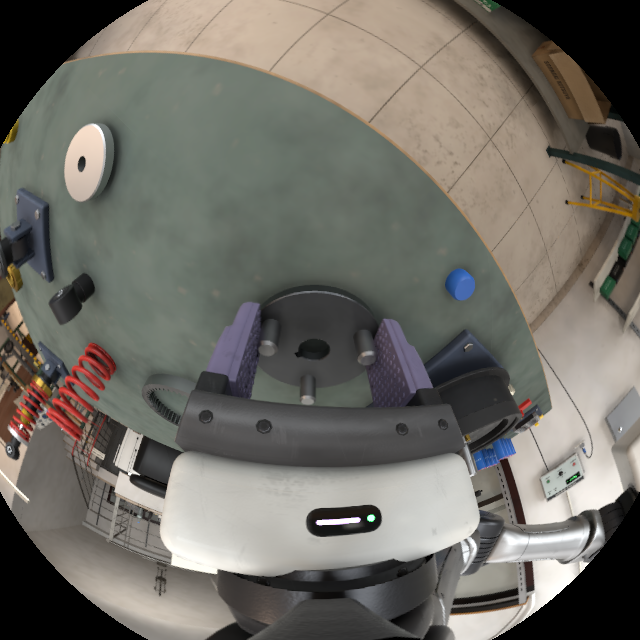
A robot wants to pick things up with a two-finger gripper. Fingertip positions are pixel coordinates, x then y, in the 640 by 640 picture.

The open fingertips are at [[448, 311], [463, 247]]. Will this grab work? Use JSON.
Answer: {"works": true}

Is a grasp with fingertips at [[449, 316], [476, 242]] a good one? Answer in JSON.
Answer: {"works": true}

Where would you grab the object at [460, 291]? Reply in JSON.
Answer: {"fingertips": [[450, 314], [464, 242]]}

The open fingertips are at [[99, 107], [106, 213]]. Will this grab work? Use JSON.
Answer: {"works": true}

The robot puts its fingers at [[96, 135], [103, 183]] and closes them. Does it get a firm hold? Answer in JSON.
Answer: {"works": false, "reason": "too_narrow"}

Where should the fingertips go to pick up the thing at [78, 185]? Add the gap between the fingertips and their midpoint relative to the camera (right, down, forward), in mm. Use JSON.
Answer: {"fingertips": [[92, 214], [101, 108]], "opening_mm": 74, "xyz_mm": [-142, -99, 55]}

